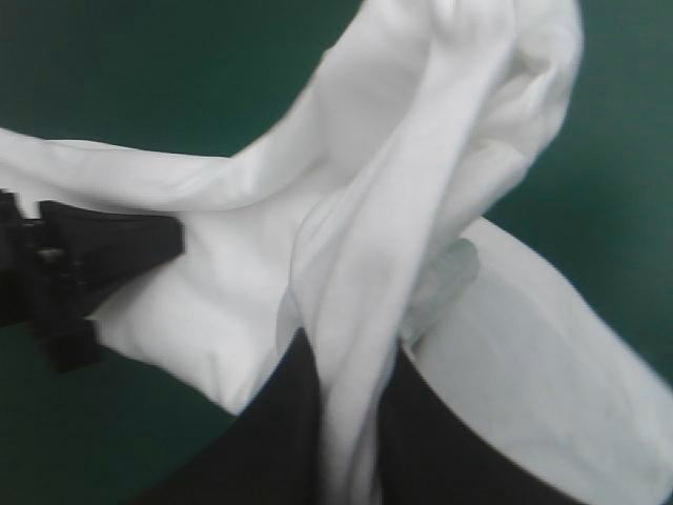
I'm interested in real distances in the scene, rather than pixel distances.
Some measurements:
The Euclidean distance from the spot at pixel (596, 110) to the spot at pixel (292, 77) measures 6.4 inches.
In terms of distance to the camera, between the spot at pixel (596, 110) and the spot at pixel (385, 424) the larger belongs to the spot at pixel (596, 110).
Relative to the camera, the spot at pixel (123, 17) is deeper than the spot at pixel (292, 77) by 3.8 inches.
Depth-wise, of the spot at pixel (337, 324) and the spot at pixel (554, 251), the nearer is the spot at pixel (337, 324).
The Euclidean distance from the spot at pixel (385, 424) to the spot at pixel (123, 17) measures 16.0 inches.
